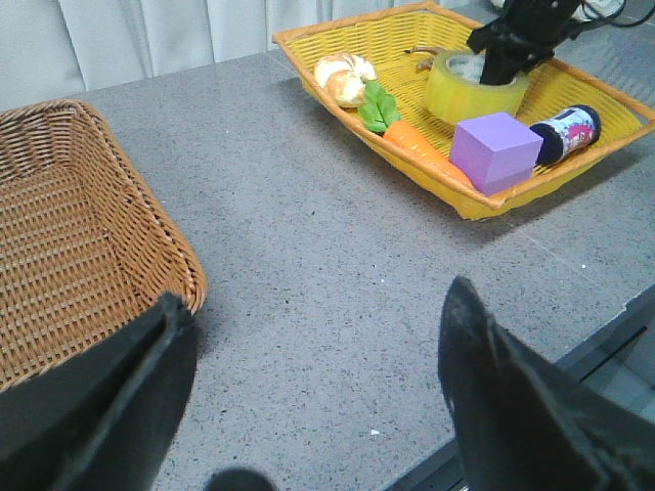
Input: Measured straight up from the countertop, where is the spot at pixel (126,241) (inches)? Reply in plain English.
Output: Measured up from the countertop, the spot at pixel (126,241) is at 1.3 inches.
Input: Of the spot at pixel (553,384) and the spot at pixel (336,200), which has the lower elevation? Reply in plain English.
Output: Of the spot at pixel (553,384) and the spot at pixel (336,200), the spot at pixel (336,200) is lower.
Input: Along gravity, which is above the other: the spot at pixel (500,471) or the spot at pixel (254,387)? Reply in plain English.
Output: The one that's higher is the spot at pixel (500,471).
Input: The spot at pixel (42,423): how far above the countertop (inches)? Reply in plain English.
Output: Measured up from the countertop, the spot at pixel (42,423) is at 10.2 inches.
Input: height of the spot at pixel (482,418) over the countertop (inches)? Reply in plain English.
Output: The spot at pixel (482,418) is 9.2 inches above the countertop.
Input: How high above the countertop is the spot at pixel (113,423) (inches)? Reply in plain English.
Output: The spot at pixel (113,423) is 9.8 inches above the countertop.
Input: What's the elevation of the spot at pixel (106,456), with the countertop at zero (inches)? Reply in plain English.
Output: The spot at pixel (106,456) is 9.7 inches above the countertop.
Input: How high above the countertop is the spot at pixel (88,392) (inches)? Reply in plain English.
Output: The spot at pixel (88,392) is 10.1 inches above the countertop.
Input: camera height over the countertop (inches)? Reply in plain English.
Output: The camera is 12.6 inches above the countertop.
